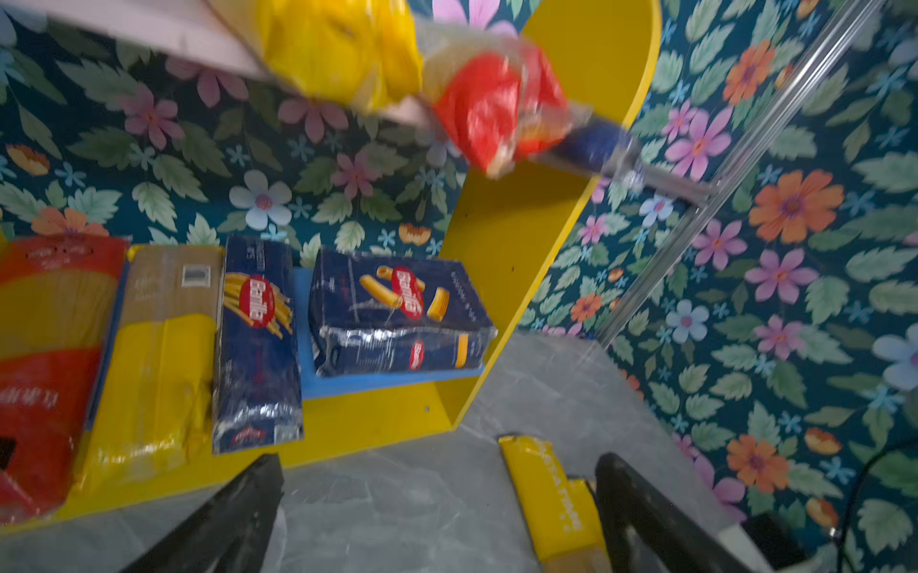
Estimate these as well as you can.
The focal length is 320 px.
Question: Is it correct to say that the red-ended pack at pixel [62, 271] sits nearer to the camera than the yellow pack at pixel [339, 48]?
Answer: no

Question: If a level laser beam moves upward across the image from its bottom, which of the yellow pack at pixel [339, 48] or the red-ended pack at pixel [62, 271] does it cross first?
Answer: the red-ended pack

Question: Mirror this picture across its vertical midline: is the red-ended pack at pixel [62, 271] now right or left of centre?
Answer: right

Question: If the camera faces along -z, as in OpenGL, which would have the larger z coordinate, the red-ended pack at pixel [62, 271] or the yellow pack at pixel [339, 48]?
Answer: the yellow pack

Question: Would the left-right distance between the red-ended pack at pixel [62, 271] and the yellow pack at pixel [339, 48] start shrinking if the red-ended pack at pixel [62, 271] rolled toward the left of the picture?
Answer: no

